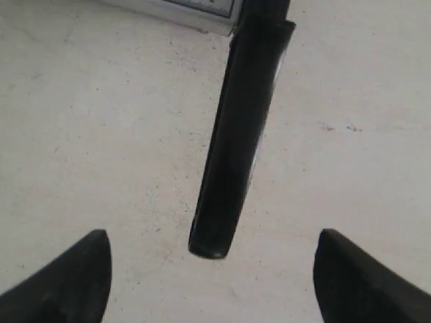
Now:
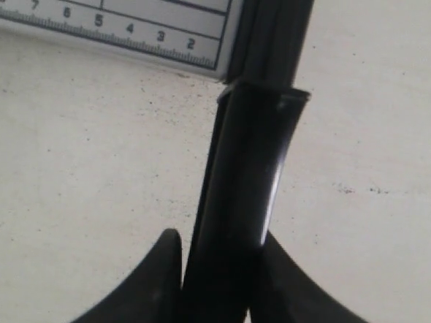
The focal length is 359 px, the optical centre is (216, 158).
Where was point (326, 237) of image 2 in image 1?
[312, 165]
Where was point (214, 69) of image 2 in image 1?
[228, 17]
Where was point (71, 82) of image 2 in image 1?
[116, 36]
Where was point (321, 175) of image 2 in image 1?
[309, 115]
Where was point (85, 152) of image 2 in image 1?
[124, 91]
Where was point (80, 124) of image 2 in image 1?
[122, 69]
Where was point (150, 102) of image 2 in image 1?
[176, 53]
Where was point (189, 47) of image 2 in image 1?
[211, 1]
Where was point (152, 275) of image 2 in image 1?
on the gripper
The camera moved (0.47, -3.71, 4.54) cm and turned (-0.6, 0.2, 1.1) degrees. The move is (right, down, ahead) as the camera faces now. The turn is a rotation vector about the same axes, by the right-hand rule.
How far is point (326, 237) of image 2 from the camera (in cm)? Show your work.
Same point in image 1: (312, 165)
Lens distortion: small
Corrected for the turn = (312, 165) rotated by (0.6, -0.2, -1.1) degrees = (311, 159)
Shift in y = 159 − 237 = -78 px
Pixels from centre = 159 − 158 = 1 px
Depth = (focal length × move down − pixels from centre × move ahead) / shift = (359 × (-3.71) − 1 × 4.54) / (-78) = (-1331.89 − 4.54) / (-78) = -1336.43 / (-78) = 17.1 cm
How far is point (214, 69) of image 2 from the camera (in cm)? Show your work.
Same point in image 1: (228, 17)
Lens distortion: small
Corrected for the turn = (228, 17) rotated by (0.6, -0.2, -1.1) degrees = (224, 12)
Shift in y = 12 − 69 = -57 px
Pixels from centre = 12 − 158 = -146 px
Depth = (focal length × move down − pixels from centre × move ahead) / shift = (359 × (-3.71) − (-146) × 4.54) / (-57) = (-1331.89 − (-662.84)) / (-57) = -669.05 / (-57) = 11.7 cm
